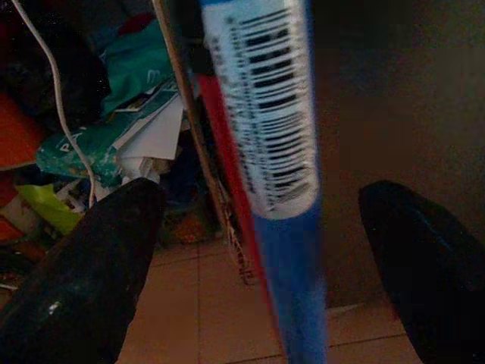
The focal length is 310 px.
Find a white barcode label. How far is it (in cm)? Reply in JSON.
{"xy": [256, 37], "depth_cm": 5.9}
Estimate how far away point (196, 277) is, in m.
0.837
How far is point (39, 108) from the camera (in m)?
0.502
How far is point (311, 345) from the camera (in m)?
0.130
